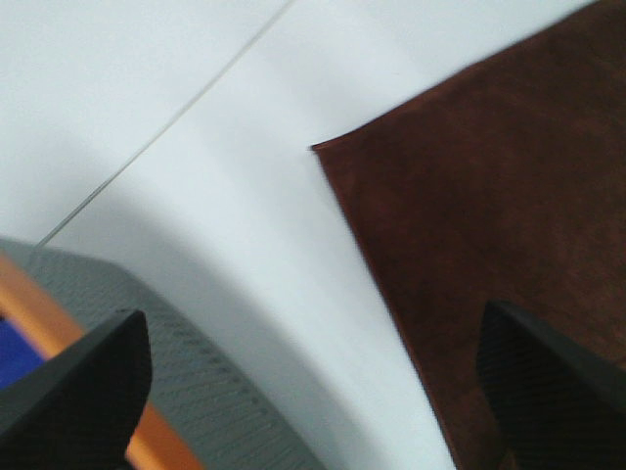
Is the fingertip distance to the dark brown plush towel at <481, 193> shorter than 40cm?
Yes.
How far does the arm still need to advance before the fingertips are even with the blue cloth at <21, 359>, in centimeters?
Around 22.3cm.
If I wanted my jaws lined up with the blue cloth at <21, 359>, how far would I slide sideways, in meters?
Left 0.228m.
